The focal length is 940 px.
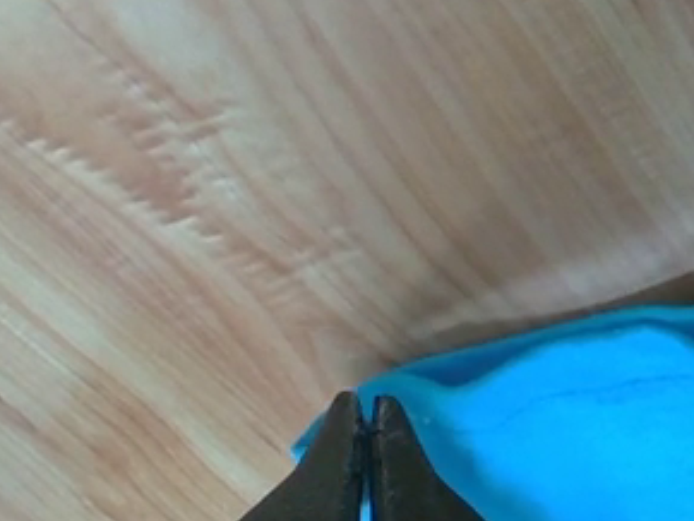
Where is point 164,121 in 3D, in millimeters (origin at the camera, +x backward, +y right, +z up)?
(-143, -27, 21)

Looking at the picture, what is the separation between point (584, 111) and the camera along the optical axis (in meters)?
0.12

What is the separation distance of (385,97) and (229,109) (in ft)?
0.08

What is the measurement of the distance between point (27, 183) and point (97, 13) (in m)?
0.04

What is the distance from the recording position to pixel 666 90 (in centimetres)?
11.9

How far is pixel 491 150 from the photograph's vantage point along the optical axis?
13.1 cm

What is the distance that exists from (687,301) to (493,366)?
34 mm

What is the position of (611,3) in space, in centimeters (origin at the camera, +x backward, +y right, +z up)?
(-11.4, 3.2, 3.1)

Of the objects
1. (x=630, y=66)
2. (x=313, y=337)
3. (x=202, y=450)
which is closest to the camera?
(x=630, y=66)

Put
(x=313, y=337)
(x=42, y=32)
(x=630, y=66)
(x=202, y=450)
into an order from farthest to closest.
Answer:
(x=202, y=450) > (x=313, y=337) > (x=42, y=32) > (x=630, y=66)

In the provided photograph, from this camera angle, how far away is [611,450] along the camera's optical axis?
0.17m

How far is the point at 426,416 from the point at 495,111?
64 millimetres

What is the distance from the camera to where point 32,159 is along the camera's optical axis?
155mm

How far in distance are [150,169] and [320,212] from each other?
0.03 meters

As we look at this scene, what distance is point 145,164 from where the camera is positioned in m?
0.15

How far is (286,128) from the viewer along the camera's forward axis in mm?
138

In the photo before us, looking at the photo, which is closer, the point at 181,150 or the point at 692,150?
the point at 692,150

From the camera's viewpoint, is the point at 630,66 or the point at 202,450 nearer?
the point at 630,66

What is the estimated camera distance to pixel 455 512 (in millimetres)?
98

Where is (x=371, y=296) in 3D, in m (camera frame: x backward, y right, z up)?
(-0.155, 0.004, -0.006)

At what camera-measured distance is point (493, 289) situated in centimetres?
14.7

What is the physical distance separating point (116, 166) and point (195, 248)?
1.9cm
